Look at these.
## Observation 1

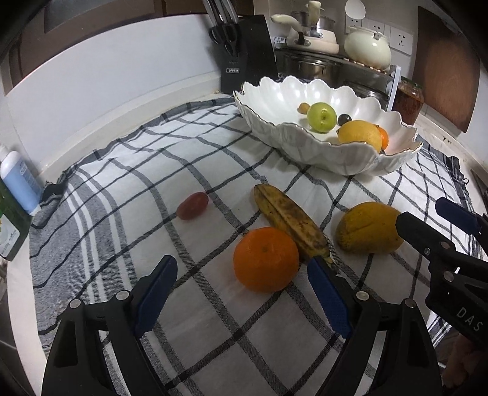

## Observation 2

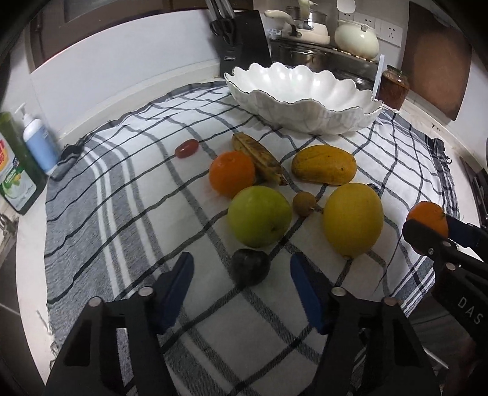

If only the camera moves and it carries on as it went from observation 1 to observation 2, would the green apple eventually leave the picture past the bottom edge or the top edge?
The bottom edge
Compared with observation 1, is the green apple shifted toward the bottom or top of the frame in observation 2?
Bottom
